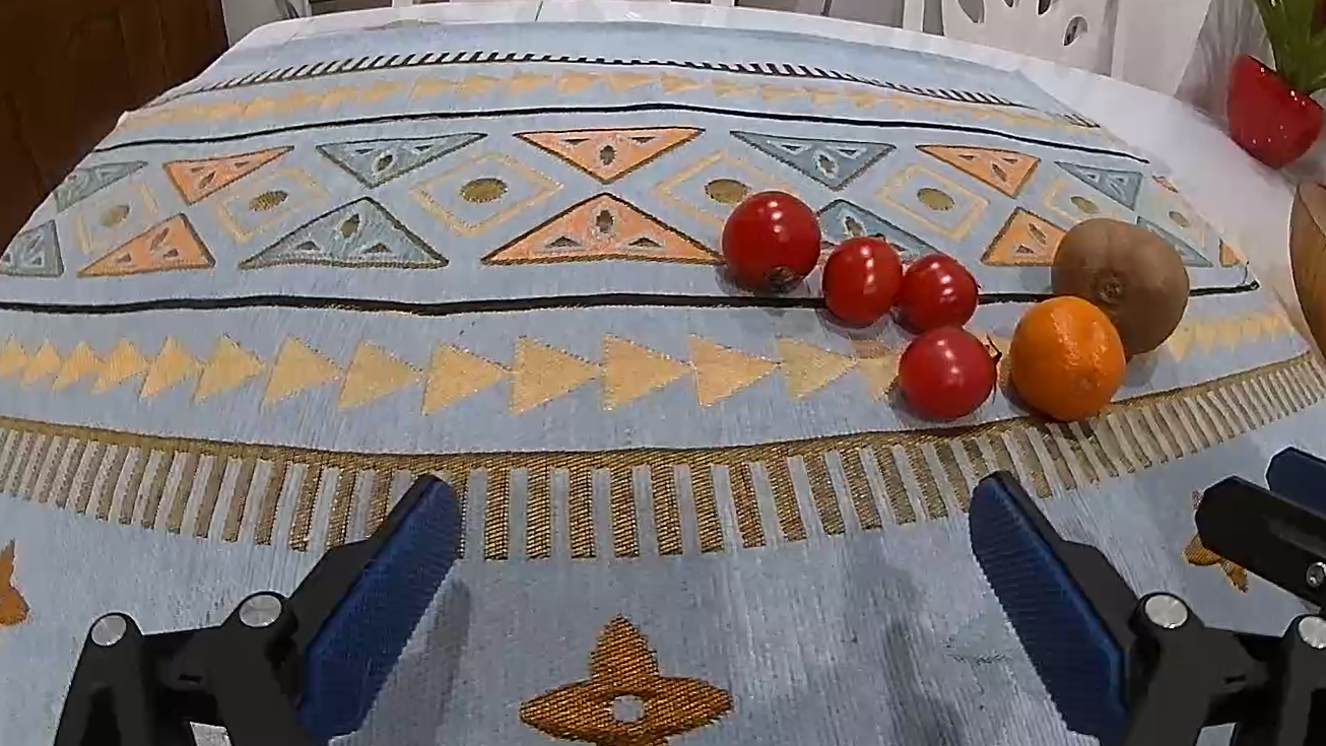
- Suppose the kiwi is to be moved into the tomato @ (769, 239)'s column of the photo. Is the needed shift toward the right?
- No
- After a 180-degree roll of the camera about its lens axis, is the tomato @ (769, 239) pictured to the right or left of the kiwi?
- Right
